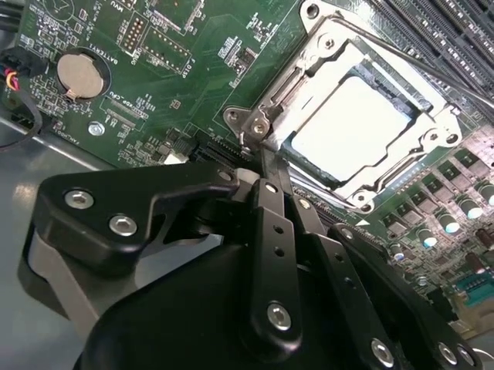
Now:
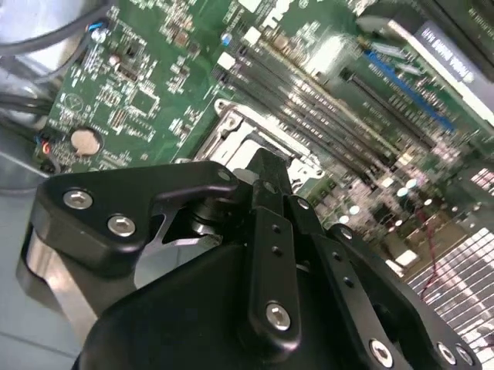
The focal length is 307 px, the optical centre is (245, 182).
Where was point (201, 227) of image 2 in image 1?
moved
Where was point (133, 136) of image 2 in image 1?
[158, 66]
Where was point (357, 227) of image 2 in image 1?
[486, 224]
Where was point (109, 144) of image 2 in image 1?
[120, 81]
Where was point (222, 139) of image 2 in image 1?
[308, 74]
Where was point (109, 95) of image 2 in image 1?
out of view
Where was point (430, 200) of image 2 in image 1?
out of view
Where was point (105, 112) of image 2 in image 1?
[112, 23]
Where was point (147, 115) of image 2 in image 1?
[182, 28]
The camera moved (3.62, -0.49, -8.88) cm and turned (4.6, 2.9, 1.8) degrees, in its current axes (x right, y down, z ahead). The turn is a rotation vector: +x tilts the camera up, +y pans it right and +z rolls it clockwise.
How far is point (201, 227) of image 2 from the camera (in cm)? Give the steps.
In image 1: it moved, so can't triangulate
Depth ≈ 11.2 cm
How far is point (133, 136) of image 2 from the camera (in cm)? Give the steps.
In image 1: (158, 66)
Lens distortion: small
With the camera's turn undone = (158, 66) rotated by (-4.6, -2.9, -1.8) degrees = (140, 95)
Shift in y = 95 - 136 = -41 px
Pixels from centre = 95 - 182 = -87 px
Depth = (focal length × move down - pixels from centre × move ahead) / shift = (307 × (-0.49) - (-87) × (-8.88)) / (-41) = (-150.43 - 772.56) / (-41) = -922.99 / (-41) = 22.5 cm
